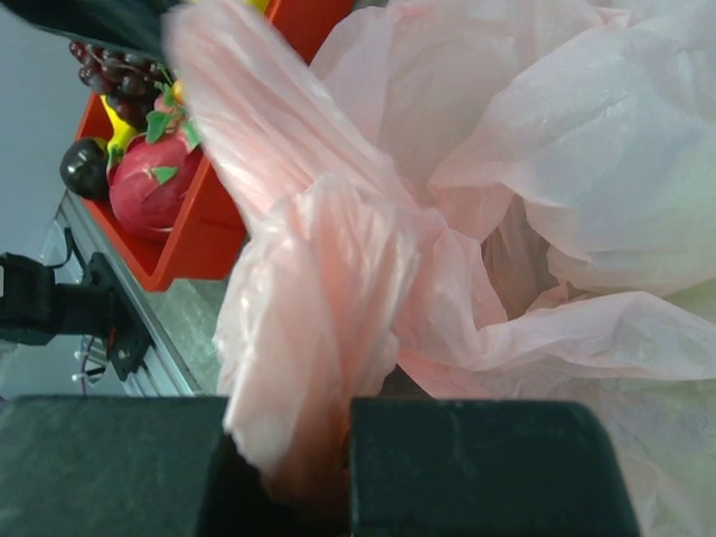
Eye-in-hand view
Q: Find the dragon fruit. Give the pixel, then the depth in millimeters. If it isn't there, say "null".
A: (151, 185), 374 millimeters
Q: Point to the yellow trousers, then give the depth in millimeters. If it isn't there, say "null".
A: null
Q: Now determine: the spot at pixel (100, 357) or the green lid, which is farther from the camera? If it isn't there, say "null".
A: null
